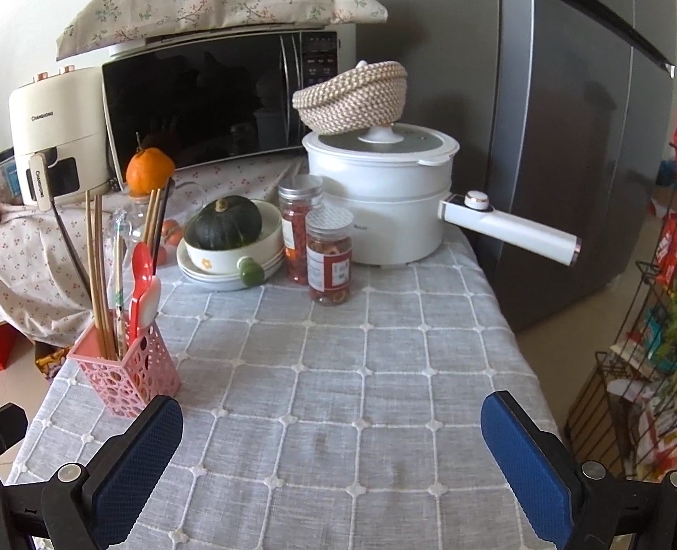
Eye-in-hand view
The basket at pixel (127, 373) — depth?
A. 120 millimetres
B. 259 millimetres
B

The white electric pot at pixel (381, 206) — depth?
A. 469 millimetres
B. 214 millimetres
A

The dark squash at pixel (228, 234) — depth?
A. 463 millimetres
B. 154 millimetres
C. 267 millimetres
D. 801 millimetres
A

